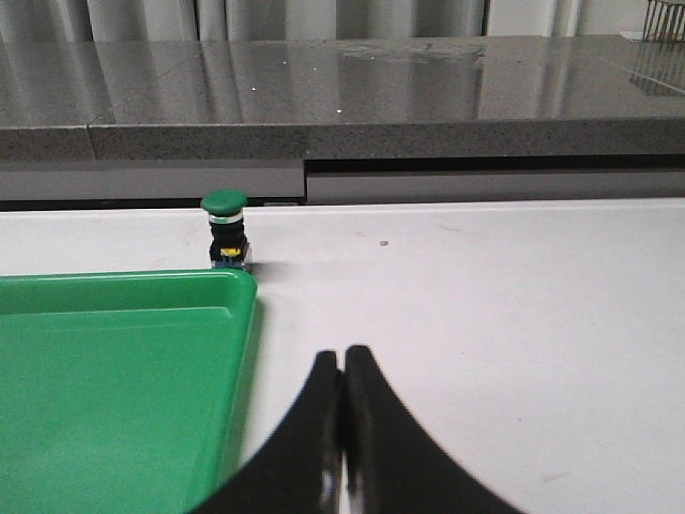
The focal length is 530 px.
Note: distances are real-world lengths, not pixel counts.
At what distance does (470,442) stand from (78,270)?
37.2cm

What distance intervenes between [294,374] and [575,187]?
0.41 m

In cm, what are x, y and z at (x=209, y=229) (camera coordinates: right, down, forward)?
(-13.6, -1.6, 55.4)

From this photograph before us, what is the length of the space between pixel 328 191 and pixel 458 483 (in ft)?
1.79

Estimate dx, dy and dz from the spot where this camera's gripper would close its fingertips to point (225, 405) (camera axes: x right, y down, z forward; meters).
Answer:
(-0.068, 0.060, 0.188)

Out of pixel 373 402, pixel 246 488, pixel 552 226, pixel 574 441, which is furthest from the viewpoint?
pixel 552 226

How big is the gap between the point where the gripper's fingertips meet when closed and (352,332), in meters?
0.29

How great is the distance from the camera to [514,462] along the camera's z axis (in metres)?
0.30

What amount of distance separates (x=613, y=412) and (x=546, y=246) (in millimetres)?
211

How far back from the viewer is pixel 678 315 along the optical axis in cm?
41.6

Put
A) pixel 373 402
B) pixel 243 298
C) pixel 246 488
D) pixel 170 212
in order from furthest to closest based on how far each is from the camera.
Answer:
1. pixel 170 212
2. pixel 243 298
3. pixel 373 402
4. pixel 246 488

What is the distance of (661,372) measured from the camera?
361 millimetres

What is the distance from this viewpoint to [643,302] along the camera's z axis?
431 mm

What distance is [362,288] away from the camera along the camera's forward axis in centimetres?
45.4

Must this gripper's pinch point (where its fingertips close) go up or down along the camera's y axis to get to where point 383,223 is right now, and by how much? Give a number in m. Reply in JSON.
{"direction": "up", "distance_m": 0.055}

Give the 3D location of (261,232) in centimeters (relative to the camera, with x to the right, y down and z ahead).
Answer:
(-8.0, -1.2, 54.4)

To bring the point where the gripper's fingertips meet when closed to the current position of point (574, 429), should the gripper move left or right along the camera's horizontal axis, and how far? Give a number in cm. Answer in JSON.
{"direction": "right", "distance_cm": 13.8}

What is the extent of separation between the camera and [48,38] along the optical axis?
1070 mm

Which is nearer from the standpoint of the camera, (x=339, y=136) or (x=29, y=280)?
(x=29, y=280)

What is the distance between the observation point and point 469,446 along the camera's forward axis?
309mm

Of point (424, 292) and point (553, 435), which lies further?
point (424, 292)

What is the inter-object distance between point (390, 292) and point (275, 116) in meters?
0.25

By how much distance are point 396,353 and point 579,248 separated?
239mm

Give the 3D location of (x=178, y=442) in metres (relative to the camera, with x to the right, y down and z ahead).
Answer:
(-0.094, 0.116, 0.311)

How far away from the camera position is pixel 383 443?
0.08 meters

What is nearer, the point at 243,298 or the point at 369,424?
the point at 369,424

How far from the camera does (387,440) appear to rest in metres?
0.08
